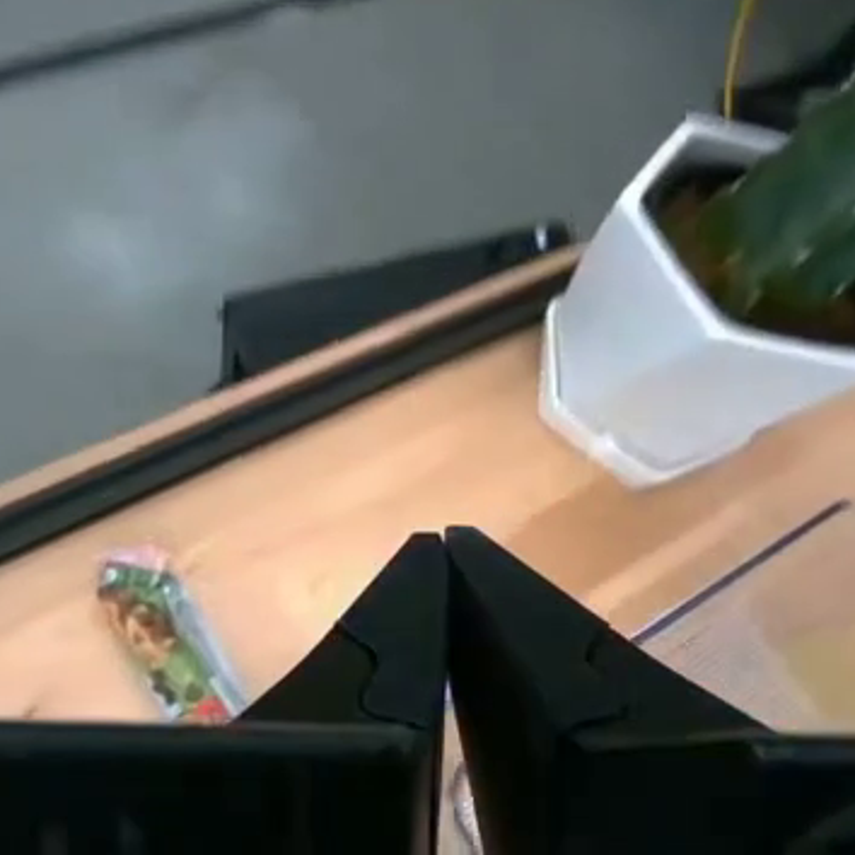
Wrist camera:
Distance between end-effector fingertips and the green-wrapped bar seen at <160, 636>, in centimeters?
26.5
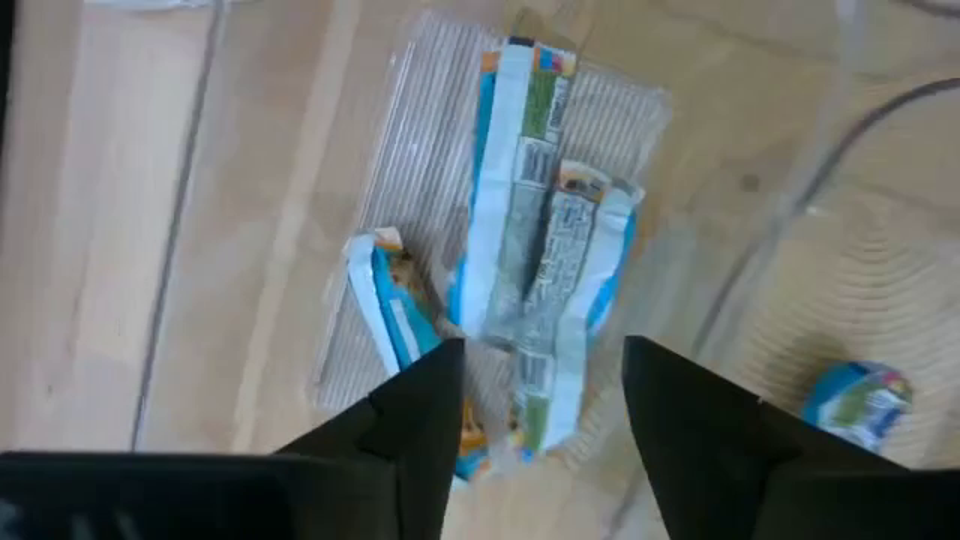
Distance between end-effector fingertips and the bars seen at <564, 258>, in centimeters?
10.1
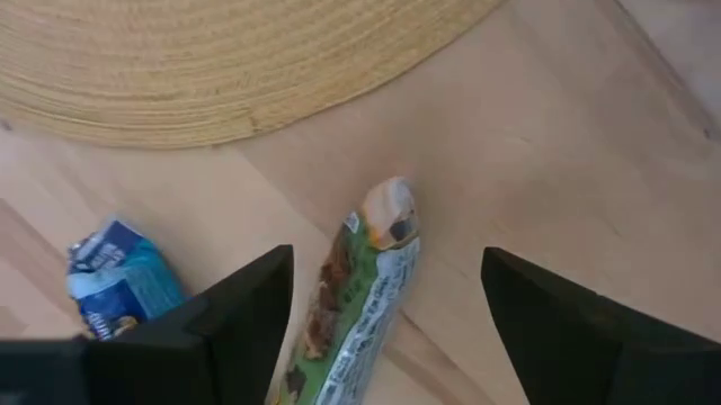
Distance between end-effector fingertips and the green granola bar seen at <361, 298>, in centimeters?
1.5
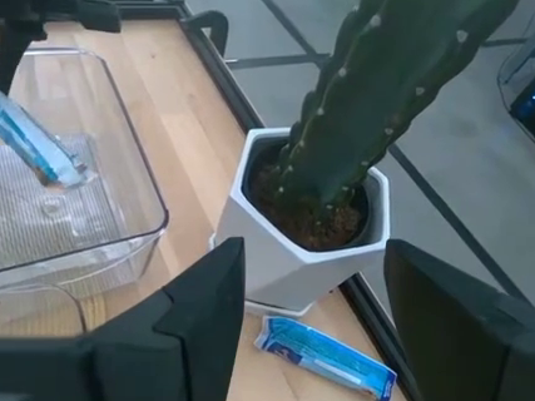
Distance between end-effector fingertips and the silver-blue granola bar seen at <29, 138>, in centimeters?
27.9
